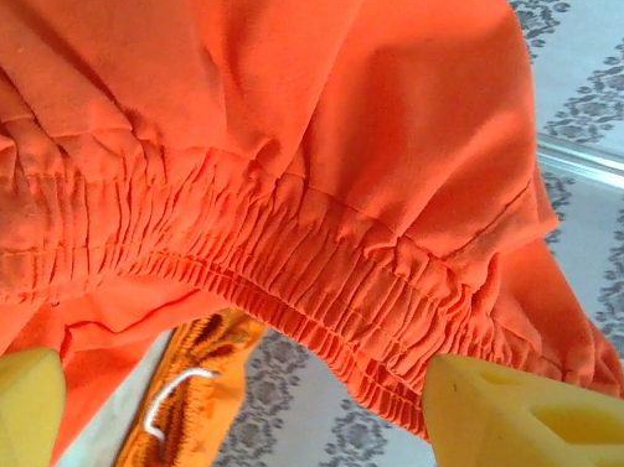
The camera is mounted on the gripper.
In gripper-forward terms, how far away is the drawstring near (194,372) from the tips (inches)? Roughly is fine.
around 9 inches

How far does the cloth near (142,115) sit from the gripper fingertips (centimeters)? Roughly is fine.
around 8 centimeters

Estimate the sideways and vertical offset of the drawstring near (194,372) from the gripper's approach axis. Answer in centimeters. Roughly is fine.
left by 4 centimeters / down by 24 centimeters

